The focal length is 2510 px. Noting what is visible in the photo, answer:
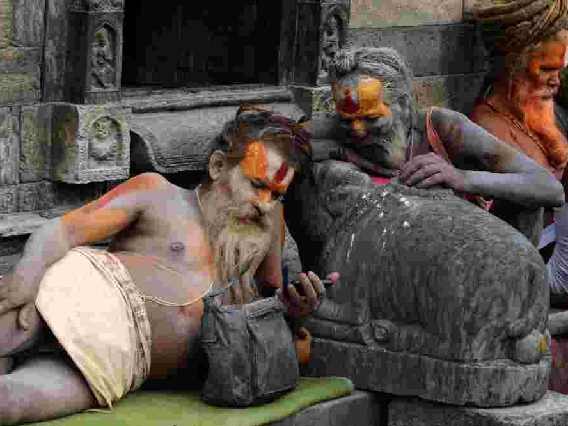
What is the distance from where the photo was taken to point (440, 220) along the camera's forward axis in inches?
351

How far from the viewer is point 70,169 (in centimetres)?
1023

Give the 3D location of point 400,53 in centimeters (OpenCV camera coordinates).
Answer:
(61, -83, 1308)

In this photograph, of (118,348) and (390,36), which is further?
(390,36)

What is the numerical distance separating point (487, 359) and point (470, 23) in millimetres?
5162

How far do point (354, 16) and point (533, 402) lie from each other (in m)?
4.01

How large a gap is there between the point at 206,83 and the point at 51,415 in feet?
15.6

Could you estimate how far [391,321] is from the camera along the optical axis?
902 cm

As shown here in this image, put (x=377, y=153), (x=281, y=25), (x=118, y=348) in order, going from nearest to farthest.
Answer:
(x=118, y=348)
(x=377, y=153)
(x=281, y=25)

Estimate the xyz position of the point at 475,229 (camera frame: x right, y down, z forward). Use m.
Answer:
(0.68, 0.06, 8.84)

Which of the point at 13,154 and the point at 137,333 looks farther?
the point at 13,154

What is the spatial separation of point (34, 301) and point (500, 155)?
2456 mm

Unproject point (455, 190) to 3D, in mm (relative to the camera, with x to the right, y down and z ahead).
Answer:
(652, -86, 9513)

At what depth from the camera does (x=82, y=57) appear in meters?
10.2

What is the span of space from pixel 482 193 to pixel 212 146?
1.14 meters

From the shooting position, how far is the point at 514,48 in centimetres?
1241

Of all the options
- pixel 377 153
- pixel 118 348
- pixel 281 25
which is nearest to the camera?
pixel 118 348

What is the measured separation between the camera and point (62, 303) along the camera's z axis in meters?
8.07

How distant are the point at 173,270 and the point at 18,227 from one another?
1.56 meters

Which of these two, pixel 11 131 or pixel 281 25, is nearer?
pixel 11 131

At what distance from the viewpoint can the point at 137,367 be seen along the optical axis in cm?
829

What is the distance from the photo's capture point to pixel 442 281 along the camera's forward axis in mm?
8687

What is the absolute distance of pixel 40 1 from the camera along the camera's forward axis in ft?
32.9
